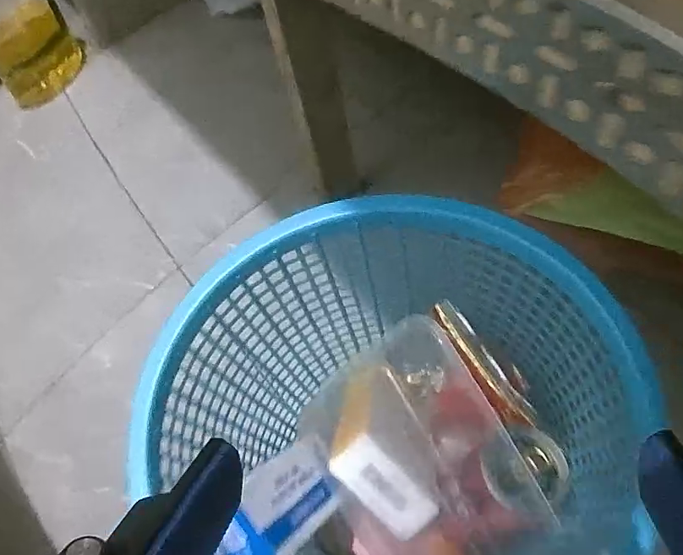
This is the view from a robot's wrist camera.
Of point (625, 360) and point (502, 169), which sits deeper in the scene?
point (502, 169)
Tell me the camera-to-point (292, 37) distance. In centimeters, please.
34.8 centimetres
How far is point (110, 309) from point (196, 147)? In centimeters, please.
22.8 centimetres
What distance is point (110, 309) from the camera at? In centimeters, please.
53.5 centimetres
